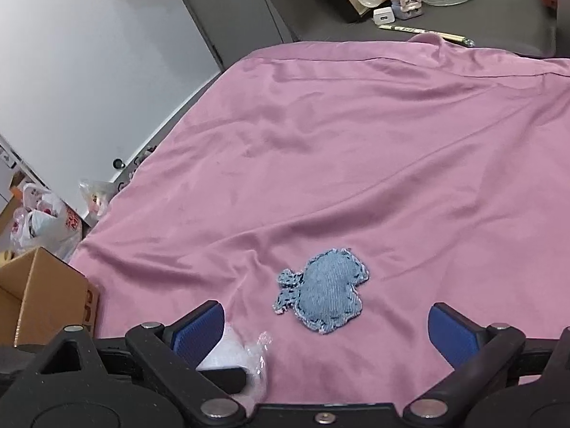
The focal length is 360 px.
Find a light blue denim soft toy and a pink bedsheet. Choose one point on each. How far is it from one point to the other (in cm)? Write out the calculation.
Light blue denim soft toy: at (321, 294), depth ~ 25.3 cm
Pink bedsheet: at (531, 195), depth ~ 23.8 cm
Offset across the image ~ 17.4 cm
Depth offset = 25.3 - 23.8 = 1.5 cm
Straight-line distance = sqrt(offset across the image**2 + depth offset**2) = sqrt(17.4**2 + 1.5**2) = 17.5 cm
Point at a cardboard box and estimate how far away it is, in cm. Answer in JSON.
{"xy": [40, 296], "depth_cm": 25.4}
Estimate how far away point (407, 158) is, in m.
0.299
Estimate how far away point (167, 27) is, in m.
1.244
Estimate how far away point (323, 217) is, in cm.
28.6
